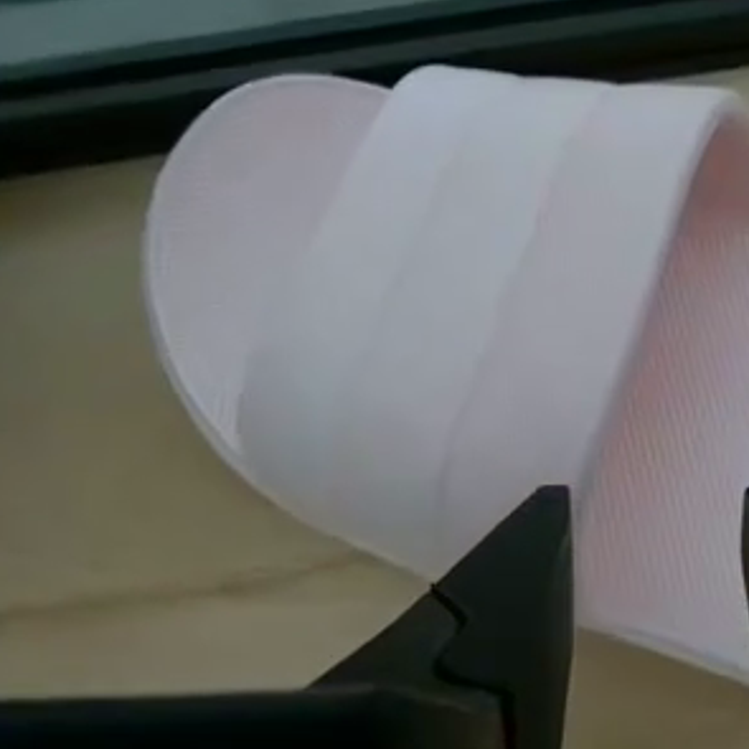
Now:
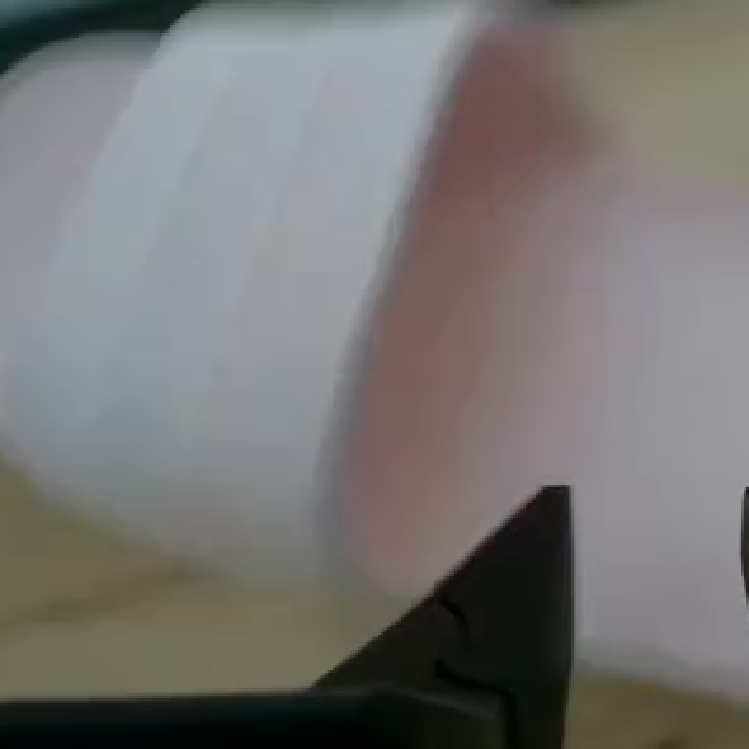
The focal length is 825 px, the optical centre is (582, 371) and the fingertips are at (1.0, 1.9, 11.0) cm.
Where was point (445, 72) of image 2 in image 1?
[700, 152]
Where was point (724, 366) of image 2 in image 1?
out of view
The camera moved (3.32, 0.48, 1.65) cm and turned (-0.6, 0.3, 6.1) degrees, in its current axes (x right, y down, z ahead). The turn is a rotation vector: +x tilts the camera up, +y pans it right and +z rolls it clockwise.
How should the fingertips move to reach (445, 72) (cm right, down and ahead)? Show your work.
In image 1: (700, 152)
Lens distortion: small
Without the rotation = (700, 152) rotated by (0.6, -0.3, -6.1) degrees = (671, 132)
Parallax in x = 671 − 445 = 226 px
Pixels from centre = 671 − 582 = 89 px
Depth = (focal length × move right − pixels from centre × move ahead) ÷ parallax = (825 × 3.32 − 89 × 1.65) ÷ 226 = (2739 − 146.85) ÷ 226 = 2592.15 ÷ 226 = 11.5 cm
Right of the camera = (x − centre x) × depth ÷ focal length = (445 − 582) × 11.5 ÷ 825 = -1.9 cm
Down from the camera = (y − centre y) × depth ÷ focal length = (72 − 371) × 11.5 ÷ 825 = -4.2 cm
Offset = (right, down, depth) − fingertips = (-1.9, -4.2, 11.5) − (1.0, 1.9, 11.0) = (-2.9, -6.1, 0.5) cm
Between the fingers? no
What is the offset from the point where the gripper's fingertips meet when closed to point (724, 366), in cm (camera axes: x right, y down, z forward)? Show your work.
In image 1: out of view, so can't triangulate
Estimated depth ≈ 15.6 cm
Right of the camera = (x − centre x) × depth ÷ focal length = (724 − 582) × 15.6 ÷ 825 = 2.7 cm
Down from the camera = (y − centre y) × depth ÷ focal length = (366 − 371) × 15.6 ÷ 825 = -0.1 cm
Offset = (right, down, depth) − fingertips = (2.7, -0.1, 15.6) − (1.0, 1.9, 11.0) = (1.7, -2.0, 4.6) cm
Between the fingers? no
